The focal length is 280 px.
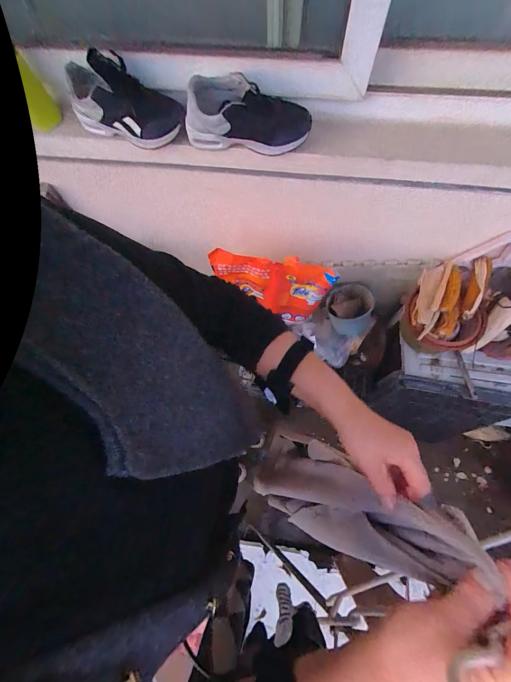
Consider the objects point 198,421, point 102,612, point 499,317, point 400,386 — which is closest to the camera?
point 102,612

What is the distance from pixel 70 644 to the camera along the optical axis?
16.0 centimetres

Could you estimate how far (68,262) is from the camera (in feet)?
0.624

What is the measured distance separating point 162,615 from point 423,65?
2.749ft

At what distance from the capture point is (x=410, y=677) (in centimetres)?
19.2

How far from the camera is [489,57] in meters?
0.477

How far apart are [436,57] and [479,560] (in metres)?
0.726

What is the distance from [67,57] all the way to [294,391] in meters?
0.752

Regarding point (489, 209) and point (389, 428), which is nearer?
point (389, 428)

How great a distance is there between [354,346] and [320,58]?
725 mm

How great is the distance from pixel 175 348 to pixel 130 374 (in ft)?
0.187

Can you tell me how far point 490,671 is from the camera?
175mm

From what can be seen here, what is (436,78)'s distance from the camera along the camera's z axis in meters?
0.517

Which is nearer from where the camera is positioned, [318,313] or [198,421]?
[198,421]

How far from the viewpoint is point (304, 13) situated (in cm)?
67.5

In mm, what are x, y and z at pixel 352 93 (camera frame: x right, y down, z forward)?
(180, -457, 516)

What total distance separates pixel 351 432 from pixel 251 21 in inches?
33.18

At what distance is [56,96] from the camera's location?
581 millimetres

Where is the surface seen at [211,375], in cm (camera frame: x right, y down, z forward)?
(-4.9, 3.8, 31.3)

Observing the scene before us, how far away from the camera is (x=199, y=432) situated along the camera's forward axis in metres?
0.271

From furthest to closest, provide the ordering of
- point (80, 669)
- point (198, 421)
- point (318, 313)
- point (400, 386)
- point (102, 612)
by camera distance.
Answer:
point (318, 313)
point (400, 386)
point (198, 421)
point (102, 612)
point (80, 669)

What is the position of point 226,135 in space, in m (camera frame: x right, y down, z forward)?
(-0.057, -0.399, 0.545)

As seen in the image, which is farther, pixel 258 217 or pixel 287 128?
pixel 258 217
